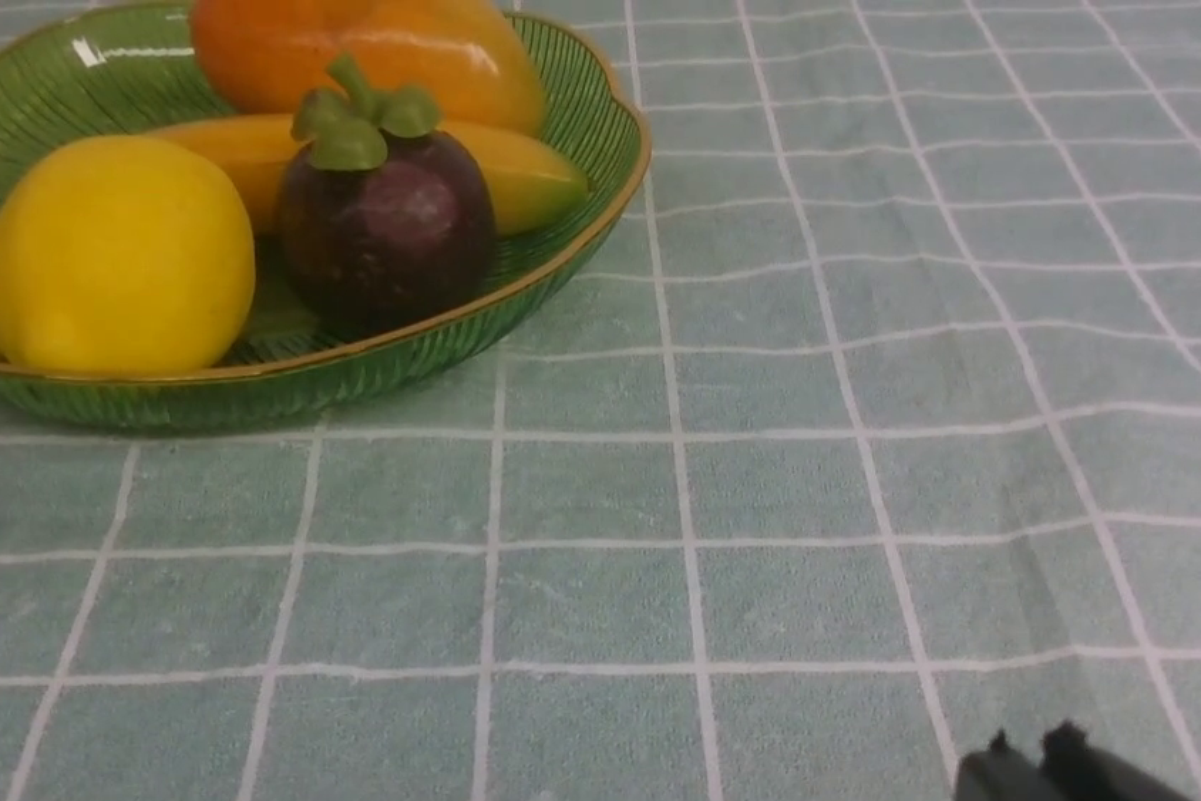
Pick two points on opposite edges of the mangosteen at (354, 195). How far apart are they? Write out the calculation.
Actual span ≈ 5.7 cm
Opposite edges: (276, 222), (472, 156)
Span in pixels = √((472 − 276)² + (222 − 156)²) = 207 px
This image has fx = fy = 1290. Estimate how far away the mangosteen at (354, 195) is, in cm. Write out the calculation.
Depth = focal length × actual span ÷ span in pixels = 1290 × 5.7 ÷ 207 = 35.5 cm
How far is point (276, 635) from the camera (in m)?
0.297
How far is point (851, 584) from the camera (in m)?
0.301
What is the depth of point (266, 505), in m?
0.330
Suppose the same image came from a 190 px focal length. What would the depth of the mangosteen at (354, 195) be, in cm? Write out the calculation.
Depth = focal length × actual span ÷ span in pixels = 190 × 5.7 ÷ 207 = 5.2 cm
